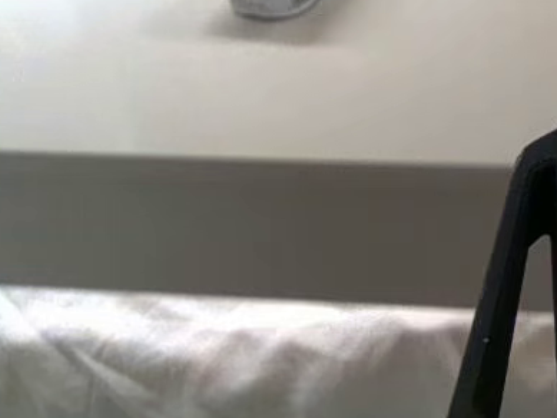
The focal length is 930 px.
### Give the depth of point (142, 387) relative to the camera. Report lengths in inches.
Depth: 31 in.

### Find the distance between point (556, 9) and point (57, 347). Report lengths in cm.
Somewhere around 53 cm.

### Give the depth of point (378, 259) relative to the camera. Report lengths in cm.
It's roughly 44 cm from the lens.

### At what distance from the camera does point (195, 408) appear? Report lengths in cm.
Estimated at 77 cm.

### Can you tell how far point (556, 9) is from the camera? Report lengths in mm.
453 mm from the camera.

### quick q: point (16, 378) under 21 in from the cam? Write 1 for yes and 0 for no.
0

